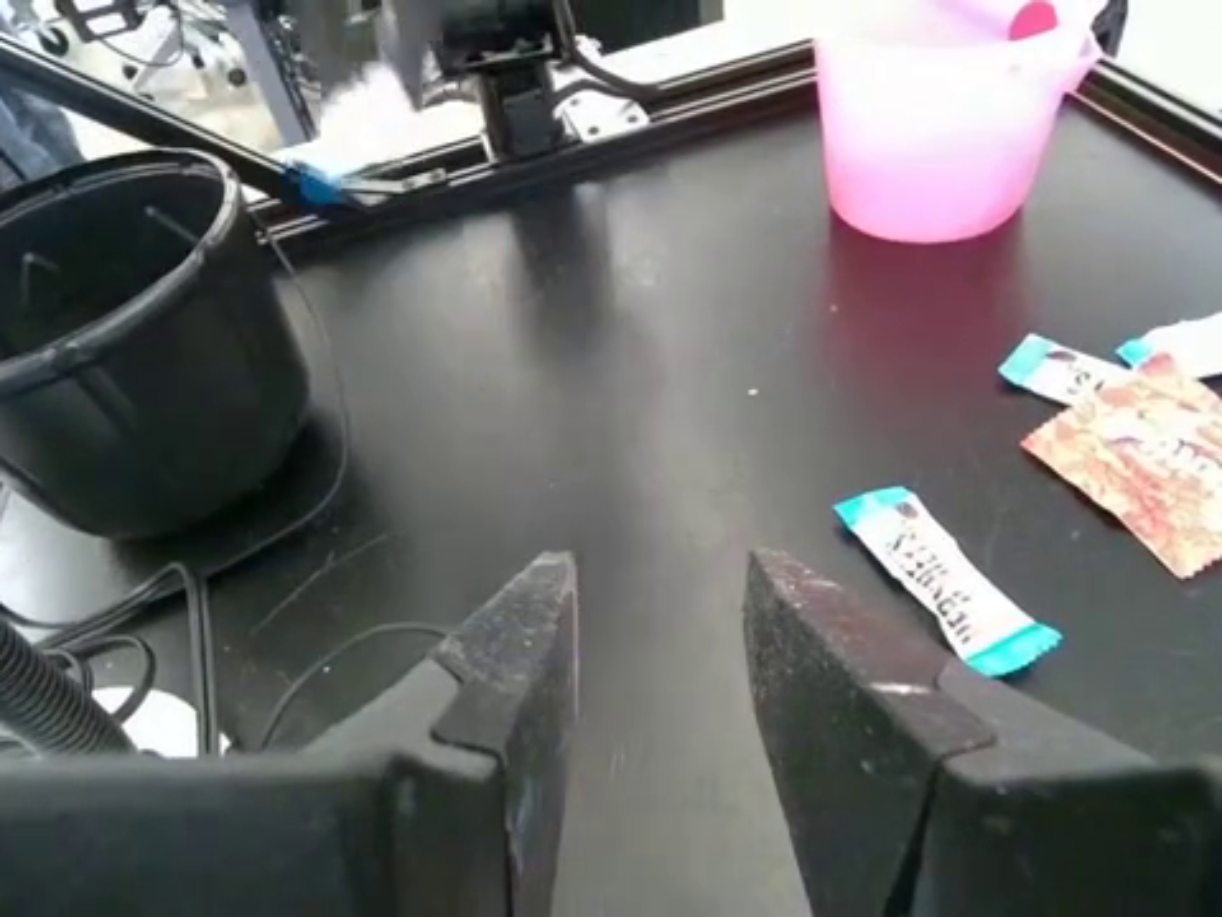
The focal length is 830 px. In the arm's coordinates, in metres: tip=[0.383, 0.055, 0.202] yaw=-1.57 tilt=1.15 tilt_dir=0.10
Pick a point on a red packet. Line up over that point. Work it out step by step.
Red packet: at (1187, 469)
Spot straight below the gripper: below the picture
Gap right in the picture ≈ 0.195 m
Gap up in the picture ≈ 0.165 m
Picture right, in the arm's axes = (cos(yaw), sin(yaw)) = (cos(-1.57), sin(-1.57)) = (0.001, -1.000)
Picture up, in the arm's axes = (-sin(yaw), cos(yaw)) = (1.000, 0.001)
Move = gap right × picture right + gap up × picture up = 0.195 × (0.001, -1.000) + 0.165 × (1.000, 0.001) = (0.165, -0.195) m
Target = tip + move = (0.383, 0.055) + (0.165, -0.195) = (0.548, -0.140) m
Distance to move = √(0.165² + (-0.195)²) = 0.255 m
Lined up to begin with (within 0.02 m)? 0.255 ≥ 0.02, so no
